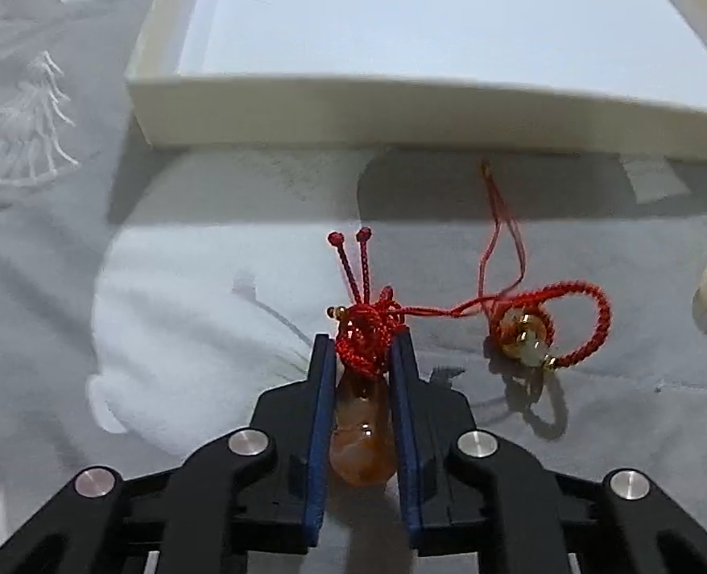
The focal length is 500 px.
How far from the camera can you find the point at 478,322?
15.1 centimetres

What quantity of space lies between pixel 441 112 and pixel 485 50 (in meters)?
0.078

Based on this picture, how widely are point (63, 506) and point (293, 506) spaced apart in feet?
0.113

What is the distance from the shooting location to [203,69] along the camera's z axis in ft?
0.624

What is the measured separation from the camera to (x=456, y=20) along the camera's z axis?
219 millimetres

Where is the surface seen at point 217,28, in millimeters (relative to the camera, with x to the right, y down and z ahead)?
(-64, -118, 203)

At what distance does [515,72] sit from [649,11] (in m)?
0.157

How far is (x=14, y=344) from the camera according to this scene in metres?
0.133

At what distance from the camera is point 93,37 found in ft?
0.648

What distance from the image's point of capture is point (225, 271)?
152 mm

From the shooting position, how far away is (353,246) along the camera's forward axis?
16.0 centimetres

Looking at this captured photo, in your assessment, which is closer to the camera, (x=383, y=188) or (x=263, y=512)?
(x=263, y=512)

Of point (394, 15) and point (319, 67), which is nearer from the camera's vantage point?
point (319, 67)

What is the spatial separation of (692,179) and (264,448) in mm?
217

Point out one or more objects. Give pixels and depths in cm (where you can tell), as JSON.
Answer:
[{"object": "orange gourd pendant", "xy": [361, 435], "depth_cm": 11.0}, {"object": "small red bead bracelet", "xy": [531, 335]}, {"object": "empty white tray", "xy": [442, 109], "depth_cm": 16.0}, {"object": "red knotted cord", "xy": [370, 335]}]

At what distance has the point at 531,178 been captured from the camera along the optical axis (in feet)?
0.584

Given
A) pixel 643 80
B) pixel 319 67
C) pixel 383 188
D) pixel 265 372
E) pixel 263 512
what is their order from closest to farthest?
pixel 263 512 < pixel 265 372 < pixel 383 188 < pixel 319 67 < pixel 643 80

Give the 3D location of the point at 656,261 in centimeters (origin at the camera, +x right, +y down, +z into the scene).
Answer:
(11.6, -0.7, 16.6)
